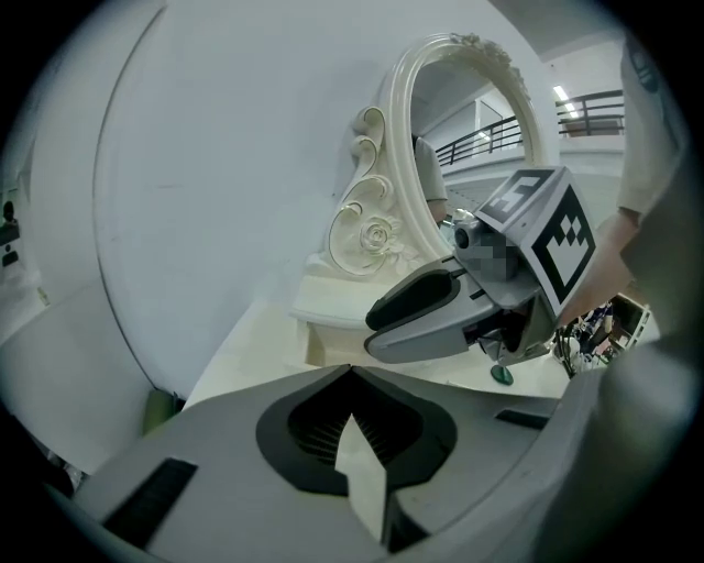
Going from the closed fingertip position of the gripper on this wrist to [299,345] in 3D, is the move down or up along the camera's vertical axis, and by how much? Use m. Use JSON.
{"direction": "down", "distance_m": 0.024}

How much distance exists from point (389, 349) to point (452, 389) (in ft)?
0.20

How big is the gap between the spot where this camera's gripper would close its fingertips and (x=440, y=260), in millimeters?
130

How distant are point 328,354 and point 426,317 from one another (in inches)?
7.31

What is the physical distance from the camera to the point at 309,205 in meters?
0.29

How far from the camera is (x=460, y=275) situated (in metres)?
0.13

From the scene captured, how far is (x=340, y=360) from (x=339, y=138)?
0.39 meters

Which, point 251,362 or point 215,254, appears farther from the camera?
point 215,254

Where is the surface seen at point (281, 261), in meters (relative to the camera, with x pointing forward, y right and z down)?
(0.327, -0.143, -0.040)

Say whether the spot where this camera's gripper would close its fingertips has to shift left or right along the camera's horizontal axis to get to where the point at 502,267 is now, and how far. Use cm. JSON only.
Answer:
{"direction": "right", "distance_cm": 9.9}

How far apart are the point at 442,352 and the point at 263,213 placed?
34.9 cm

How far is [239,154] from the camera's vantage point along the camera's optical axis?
23.6 centimetres

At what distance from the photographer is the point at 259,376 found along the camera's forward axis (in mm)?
190

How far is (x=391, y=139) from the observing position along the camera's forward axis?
22.5cm

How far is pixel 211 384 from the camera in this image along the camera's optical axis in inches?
6.07

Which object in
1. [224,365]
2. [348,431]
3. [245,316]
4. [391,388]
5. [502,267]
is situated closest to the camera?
[391,388]

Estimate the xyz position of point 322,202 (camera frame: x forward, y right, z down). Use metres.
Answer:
(0.295, -0.052, -0.147)

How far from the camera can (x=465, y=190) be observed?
336.6cm

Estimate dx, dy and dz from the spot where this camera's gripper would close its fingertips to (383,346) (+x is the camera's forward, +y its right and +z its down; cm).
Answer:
(1.3, 1.8, -0.2)

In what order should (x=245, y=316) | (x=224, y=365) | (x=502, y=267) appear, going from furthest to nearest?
(x=245, y=316) > (x=224, y=365) > (x=502, y=267)

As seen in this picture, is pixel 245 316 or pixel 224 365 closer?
pixel 224 365

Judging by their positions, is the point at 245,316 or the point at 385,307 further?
the point at 245,316

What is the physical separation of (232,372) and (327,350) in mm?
143

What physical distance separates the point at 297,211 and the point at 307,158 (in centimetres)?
10.1

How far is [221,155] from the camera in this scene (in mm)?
229

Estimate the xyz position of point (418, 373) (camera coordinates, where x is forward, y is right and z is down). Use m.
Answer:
(0.243, 0.113, 0.154)

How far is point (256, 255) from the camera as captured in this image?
1.036 feet
